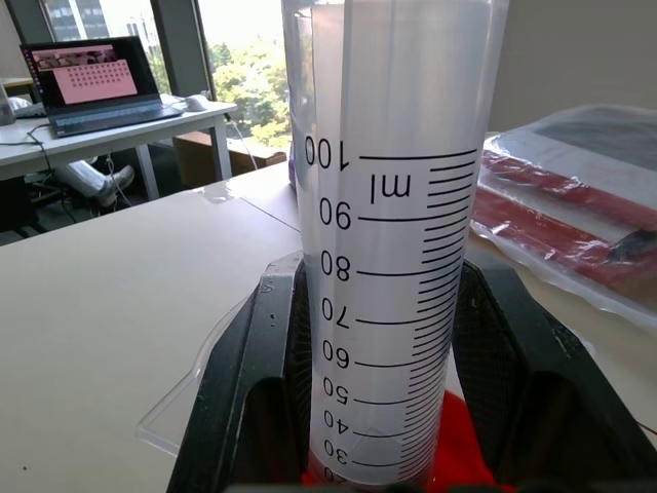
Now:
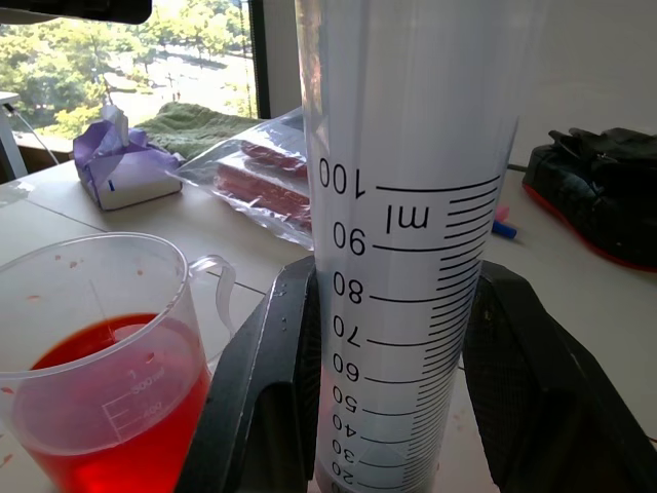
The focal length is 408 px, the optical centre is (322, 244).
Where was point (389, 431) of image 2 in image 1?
moved
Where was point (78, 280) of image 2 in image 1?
hidden
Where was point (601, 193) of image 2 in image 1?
out of view
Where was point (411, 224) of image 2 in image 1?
moved
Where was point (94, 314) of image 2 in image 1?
hidden
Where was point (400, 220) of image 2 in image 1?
moved
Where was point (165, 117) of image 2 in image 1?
hidden
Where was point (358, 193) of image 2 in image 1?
moved
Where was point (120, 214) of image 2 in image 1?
hidden
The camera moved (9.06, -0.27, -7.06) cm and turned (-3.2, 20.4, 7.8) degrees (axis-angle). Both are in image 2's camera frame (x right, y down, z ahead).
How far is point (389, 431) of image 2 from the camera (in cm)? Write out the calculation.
In image 1: it moved, so can't triangulate
Depth ~ 8.7 cm
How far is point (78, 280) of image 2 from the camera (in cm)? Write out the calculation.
In image 1: hidden, so can't triangulate
Depth ~ 21.8 cm
